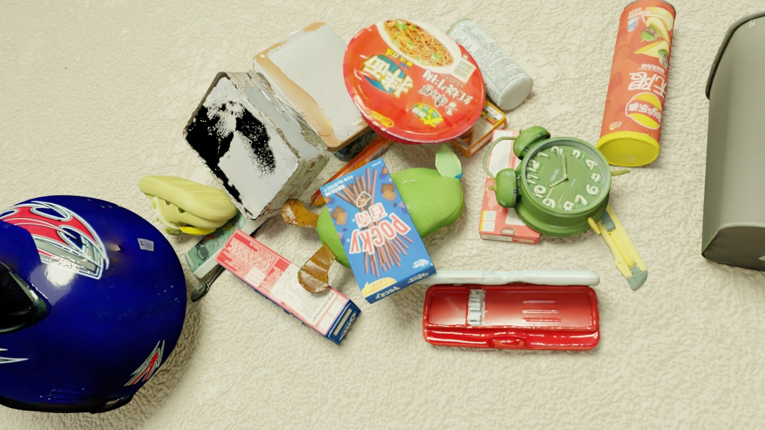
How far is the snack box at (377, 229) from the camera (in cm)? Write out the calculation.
Endpoints: (347, 174), (402, 289)
True size ≈ 14.7 cm
Size in the image = sqrt((402 - 347)^2 + (289 - 174)^2) = 127 px
Focal length ≈ 550 px
Distance = focal length * true size / size in the image = 550 * 14.7 / 127 = 63.7 cm
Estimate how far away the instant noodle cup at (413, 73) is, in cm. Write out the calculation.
Endpoints: (344, 80), (483, 80)
True size ≈ 18.5 cm
Size in the image = 483 - 344 = 139 px
Distance = focal length * true size / size in the image = 550 * 18.5 / 139 = 73.2 cm
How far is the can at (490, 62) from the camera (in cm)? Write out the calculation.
Endpoints: (450, 27), (524, 101)
True size ≈ 14.9 cm
Size in the image = sqrt((524 - 450)^2 + (101 - 27)^2) = 105 px
Distance = focal length * true size / size in the image = 550 * 14.9 / 105 = 78.0 cm
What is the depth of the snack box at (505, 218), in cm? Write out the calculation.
Endpoints: (517, 130), (508, 242)
True size ≈ 14.6 cm
Size in the image = sqrt((517 - 508)^2 + (242 - 130)^2) = 112 px
Distance = focal length * true size / size in the image = 550 * 14.6 / 112 = 71.7 cm
